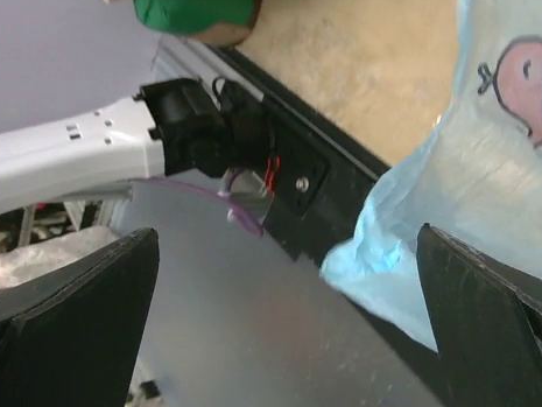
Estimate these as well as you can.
What is the depth value of the point at [217, 29]? Roughly is fine.
52 centimetres.
Estimate the distance between the camera and the point at [368, 78]. Roughly is fine.
42 centimetres.
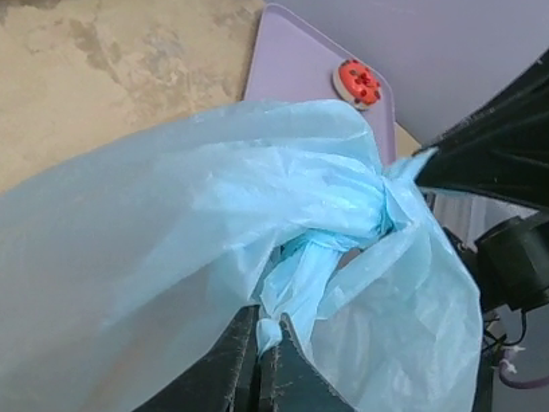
What is the depth value of the point at [228, 358]? Roughly is fine.
10 centimetres.
Estimate the distance between the camera and the point at [22, 42]. Roughly is fine.
45 centimetres.
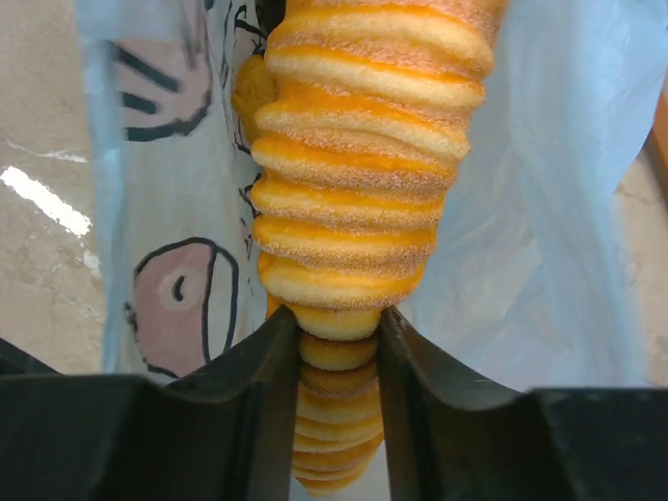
What is the depth value of the point at [424, 126]? Roughly is fine.
11 centimetres.
Estimate the distance between the camera and the point at [15, 171]. Roughly is fine.
26 centimetres.
